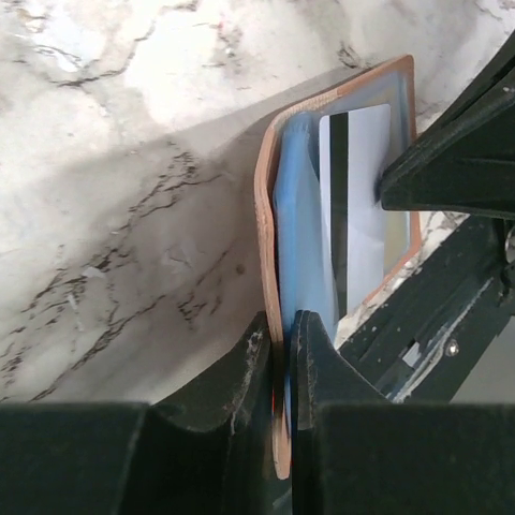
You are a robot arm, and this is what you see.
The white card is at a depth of 18.4 cm.
